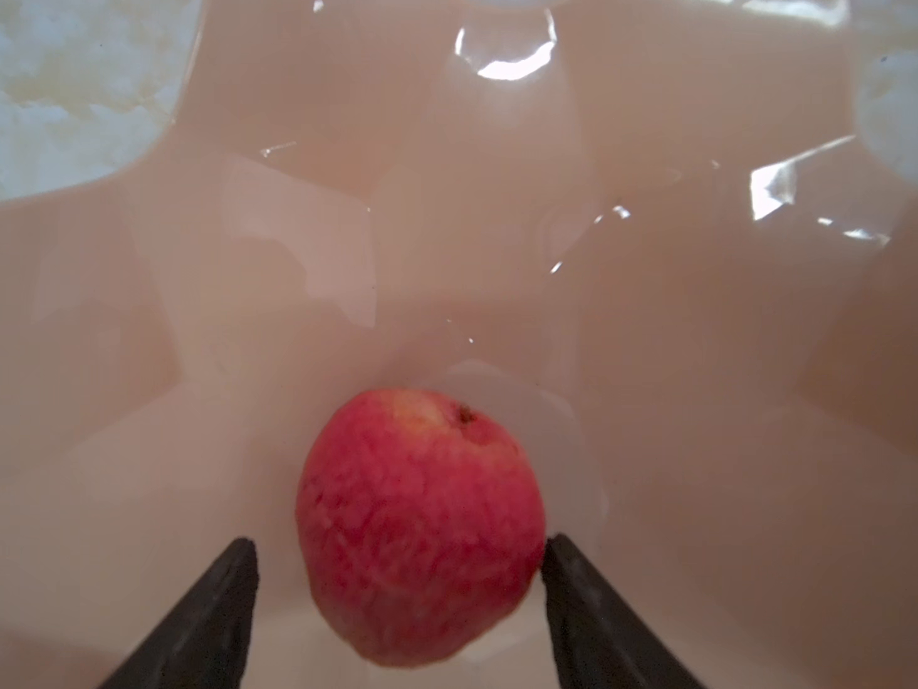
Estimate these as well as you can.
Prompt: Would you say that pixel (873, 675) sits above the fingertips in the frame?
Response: no

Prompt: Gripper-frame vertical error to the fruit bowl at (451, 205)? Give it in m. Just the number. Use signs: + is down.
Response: -0.063

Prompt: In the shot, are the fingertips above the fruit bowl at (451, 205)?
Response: no

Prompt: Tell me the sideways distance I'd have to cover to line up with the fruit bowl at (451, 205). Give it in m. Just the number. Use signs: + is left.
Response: -0.015

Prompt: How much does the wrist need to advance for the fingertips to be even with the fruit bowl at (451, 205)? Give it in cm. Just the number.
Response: 4.8

